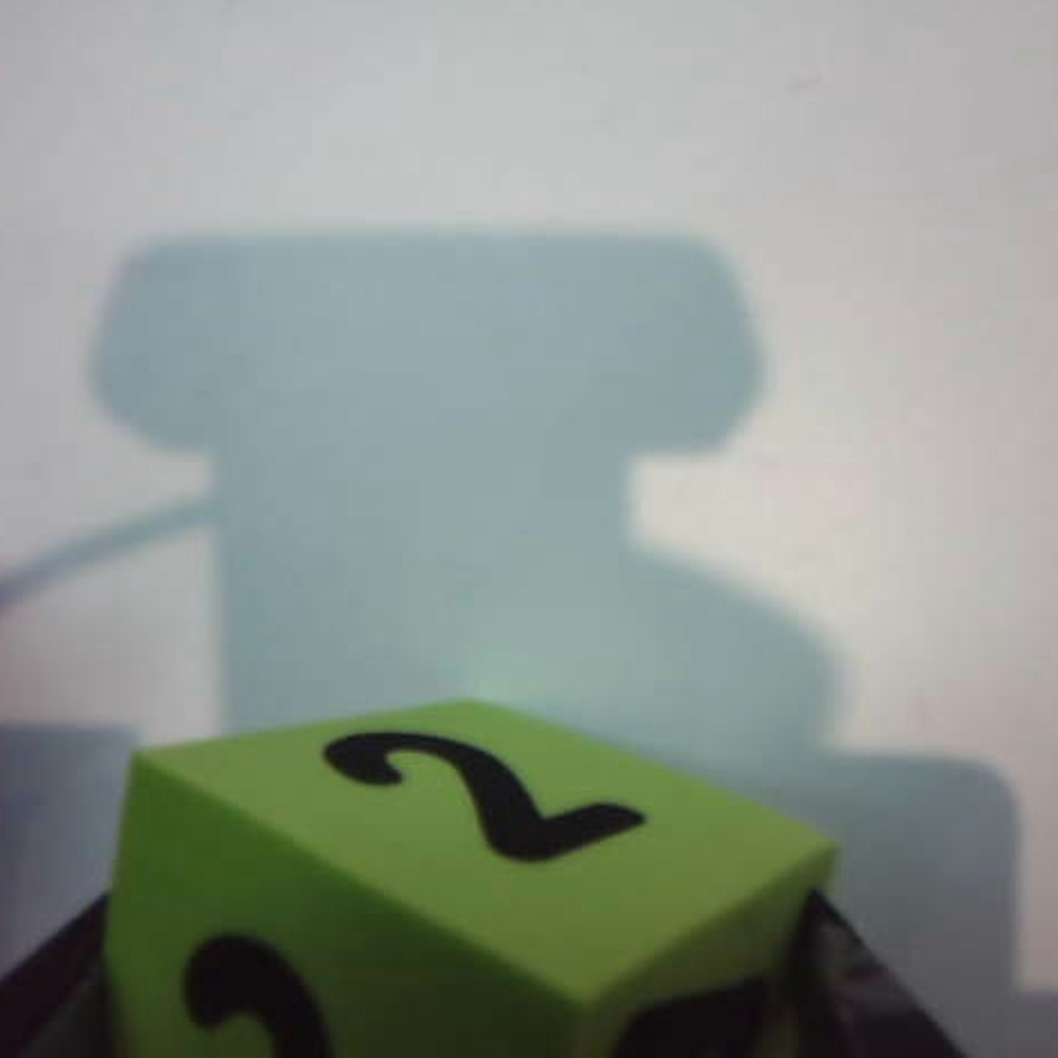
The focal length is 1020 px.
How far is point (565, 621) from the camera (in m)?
0.12
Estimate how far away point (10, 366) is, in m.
0.13
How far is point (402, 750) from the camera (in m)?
0.10
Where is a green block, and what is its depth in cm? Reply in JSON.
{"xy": [463, 878], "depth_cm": 7.4}
